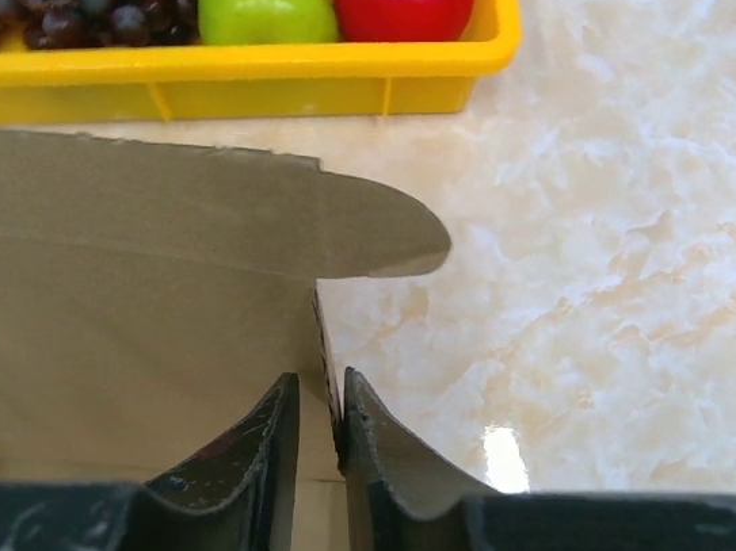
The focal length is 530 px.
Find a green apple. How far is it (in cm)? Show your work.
Location: (240, 12)
Edge pixels: (199, 13), (334, 13)
Size in the image = 334 - 199 = 135 px
Physical size ≈ 6.9 cm
Depth = focal length * physical size / size in the image = 530 * 6.9 / 135 = 27.1 cm
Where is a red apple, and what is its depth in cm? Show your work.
Location: (376, 10)
Edge pixels: (338, 12), (471, 12)
Size in the image = 471 - 338 = 133 px
Physical size ≈ 7.0 cm
Depth = focal length * physical size / size in the image = 530 * 7.0 / 133 = 27.9 cm
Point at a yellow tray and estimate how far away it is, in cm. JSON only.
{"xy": [191, 83], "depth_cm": 27.4}
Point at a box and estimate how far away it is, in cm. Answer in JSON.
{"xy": [110, 294], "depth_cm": 14.1}
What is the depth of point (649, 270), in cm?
28.4
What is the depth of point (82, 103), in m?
0.292
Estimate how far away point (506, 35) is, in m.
0.252
